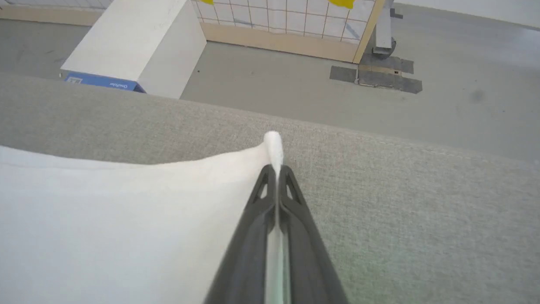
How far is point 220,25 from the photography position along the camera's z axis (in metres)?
0.619

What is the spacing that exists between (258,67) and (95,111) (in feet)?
1.740

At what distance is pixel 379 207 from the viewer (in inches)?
4.95

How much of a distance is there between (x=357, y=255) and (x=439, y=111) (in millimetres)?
617

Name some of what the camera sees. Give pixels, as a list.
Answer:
- garment (121, 221)

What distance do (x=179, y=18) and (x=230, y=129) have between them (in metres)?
0.542

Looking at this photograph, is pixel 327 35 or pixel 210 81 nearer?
pixel 327 35

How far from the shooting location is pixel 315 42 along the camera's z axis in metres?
0.592

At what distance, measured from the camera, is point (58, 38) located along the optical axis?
0.763m

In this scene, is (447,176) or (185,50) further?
(185,50)

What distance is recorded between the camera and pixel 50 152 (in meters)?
0.148

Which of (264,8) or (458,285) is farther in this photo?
(264,8)

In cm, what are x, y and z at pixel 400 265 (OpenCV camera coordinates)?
(6.8, 5.9, 11.0)

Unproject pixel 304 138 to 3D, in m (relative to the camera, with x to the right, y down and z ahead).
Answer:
(0.025, -0.009, 0.156)

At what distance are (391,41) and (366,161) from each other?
59.4 centimetres

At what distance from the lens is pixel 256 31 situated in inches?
23.93

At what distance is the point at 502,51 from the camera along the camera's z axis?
0.625 meters

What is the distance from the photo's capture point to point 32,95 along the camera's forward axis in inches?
7.12
